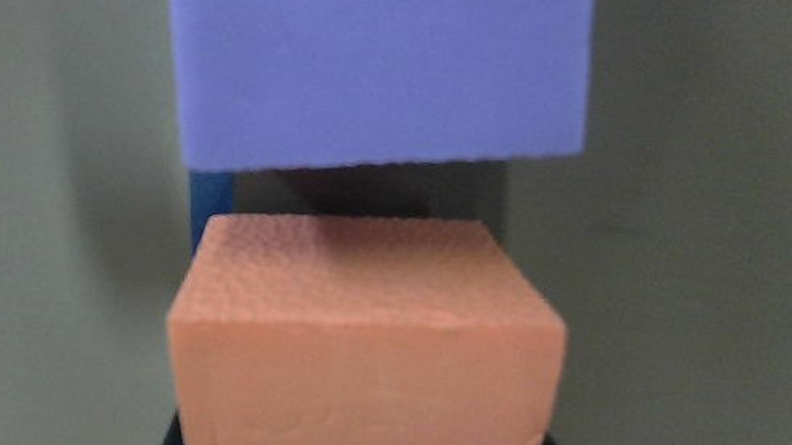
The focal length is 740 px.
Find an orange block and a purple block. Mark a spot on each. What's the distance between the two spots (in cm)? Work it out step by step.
Orange block: at (366, 396), depth ≈ 10.9 cm
Purple block: at (382, 5), depth ≈ 10.1 cm
Difference in the image plane ≈ 5.5 cm
Depth difference = 10.9 - 10.1 = 0.8 cm
Total distance = √(difference in the image plane² + depth difference²) = √(5.5² + 0.8²) = 5.6 cm
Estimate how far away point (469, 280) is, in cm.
12.0
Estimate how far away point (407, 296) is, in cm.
11.3
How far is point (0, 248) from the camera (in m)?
0.175
